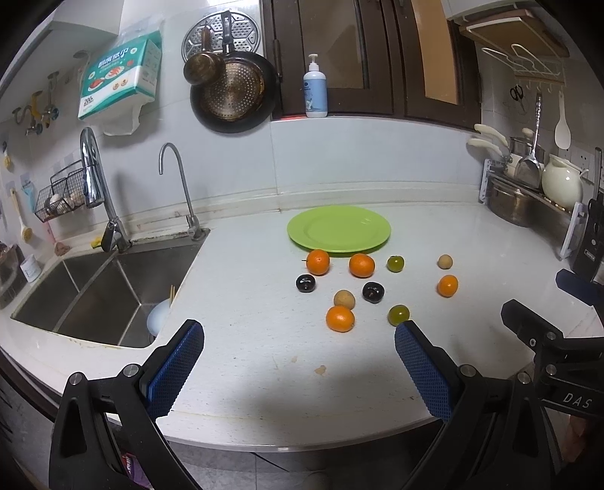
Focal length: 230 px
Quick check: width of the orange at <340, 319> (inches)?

1.3in

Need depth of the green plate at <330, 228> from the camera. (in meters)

0.500m

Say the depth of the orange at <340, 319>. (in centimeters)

25.9cm

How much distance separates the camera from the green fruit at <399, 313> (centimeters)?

25.7cm

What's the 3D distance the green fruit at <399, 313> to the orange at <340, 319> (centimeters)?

7.4cm

